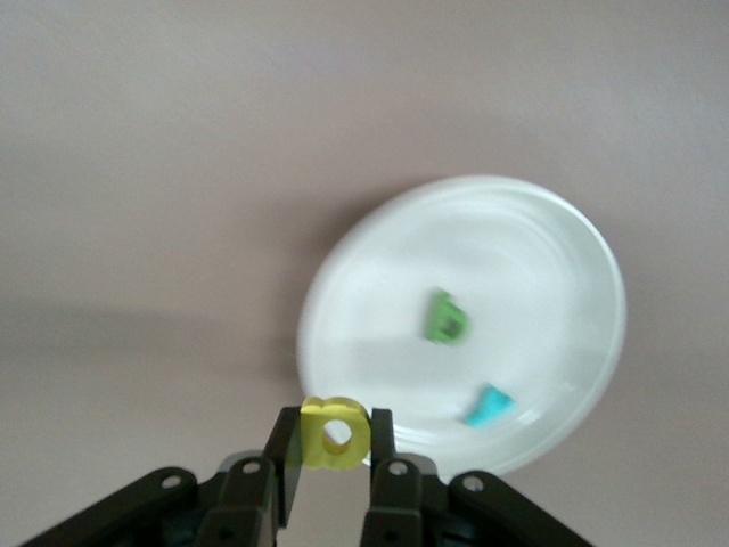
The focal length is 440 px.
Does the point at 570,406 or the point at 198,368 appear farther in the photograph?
the point at 570,406

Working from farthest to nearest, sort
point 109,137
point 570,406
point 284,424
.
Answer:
point 570,406
point 109,137
point 284,424

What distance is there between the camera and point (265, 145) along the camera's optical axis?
239 mm

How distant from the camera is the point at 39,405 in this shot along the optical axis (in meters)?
0.265

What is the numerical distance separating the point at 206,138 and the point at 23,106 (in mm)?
88

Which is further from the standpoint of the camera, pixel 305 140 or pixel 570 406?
pixel 570 406

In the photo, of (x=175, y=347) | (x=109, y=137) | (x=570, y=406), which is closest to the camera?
(x=109, y=137)

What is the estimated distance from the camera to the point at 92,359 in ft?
0.856

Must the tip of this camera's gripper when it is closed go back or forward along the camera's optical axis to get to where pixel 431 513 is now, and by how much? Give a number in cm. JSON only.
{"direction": "back", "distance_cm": 5.7}

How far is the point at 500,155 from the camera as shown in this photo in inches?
10.17

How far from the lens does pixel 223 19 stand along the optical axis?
0.218 m

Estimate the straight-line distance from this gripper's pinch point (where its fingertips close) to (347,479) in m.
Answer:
0.172

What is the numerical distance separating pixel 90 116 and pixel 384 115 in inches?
5.99

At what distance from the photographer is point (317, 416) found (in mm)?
150

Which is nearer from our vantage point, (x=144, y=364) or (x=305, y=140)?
(x=305, y=140)

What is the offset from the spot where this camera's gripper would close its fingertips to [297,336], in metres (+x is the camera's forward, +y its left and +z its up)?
(0.111, 0.032, 0.022)

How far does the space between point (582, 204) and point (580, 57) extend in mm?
85

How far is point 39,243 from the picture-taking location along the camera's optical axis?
0.237 m

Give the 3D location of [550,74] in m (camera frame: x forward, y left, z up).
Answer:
(0.248, -0.104, 0.114)

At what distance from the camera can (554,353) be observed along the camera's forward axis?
0.296 m

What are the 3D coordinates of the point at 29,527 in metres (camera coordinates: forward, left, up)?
(0.290, 0.223, -0.166)

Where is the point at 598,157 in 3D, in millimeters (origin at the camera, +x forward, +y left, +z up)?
(267, -141, 72)

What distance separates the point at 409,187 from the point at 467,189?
0.036m

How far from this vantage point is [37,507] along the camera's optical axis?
28.6 centimetres

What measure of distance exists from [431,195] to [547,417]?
0.589 feet

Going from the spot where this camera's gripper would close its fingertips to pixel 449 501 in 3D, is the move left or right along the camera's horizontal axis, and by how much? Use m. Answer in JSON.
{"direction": "right", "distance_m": 0.031}

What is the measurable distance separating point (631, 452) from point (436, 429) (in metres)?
0.169
